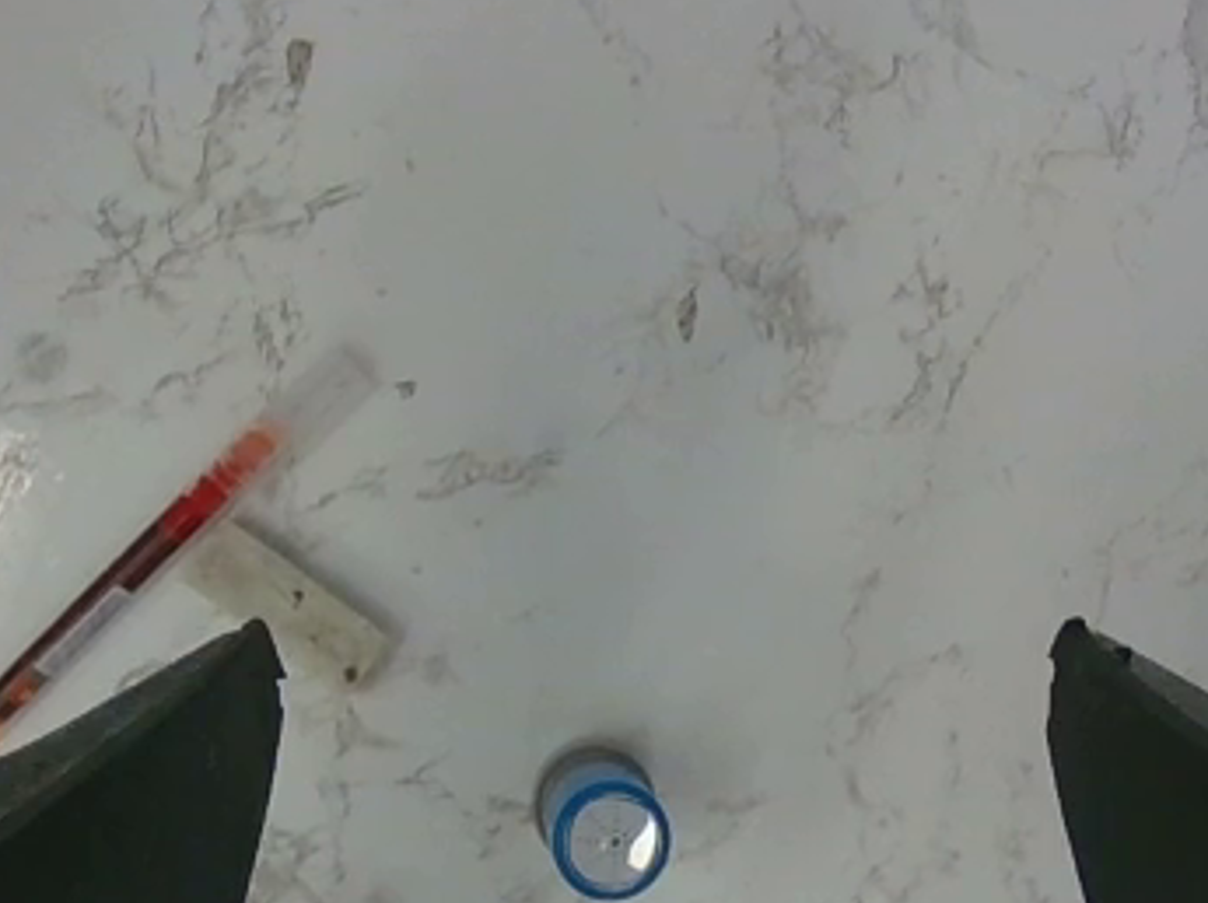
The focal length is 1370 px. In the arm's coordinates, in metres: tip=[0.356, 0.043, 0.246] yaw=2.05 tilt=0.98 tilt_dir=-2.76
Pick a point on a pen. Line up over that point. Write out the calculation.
Pen: pixel (306, 414)
Going straight down, the gripper lands at: (550, 644)
Gap right in the image ~ -0.067 m
Gap up in the image ~ 0.063 m
Image right, in the arm's axes = (cos(yaw), sin(yaw)) = (cos(2.05), sin(2.05)) = (-0.461, 0.887)
Image up, in the arm's axes = (-sin(yaw), cos(yaw)) = (-0.887, -0.461)
Move = gap right * image right + gap up * image up = -0.067 * (-0.461, 0.887) + 0.063 * (-0.887, -0.461) = (-0.025, -0.088) m
Goal = tip + move = (0.356, 0.043) + (-0.025, -0.088) = (0.331, -0.045) m
Length of the move = sqrt((-0.025)**2 + (-0.088)**2) = 0.091 m
Lined up before the move (within 0.02 m)? 0.091 >= 0.02, so no
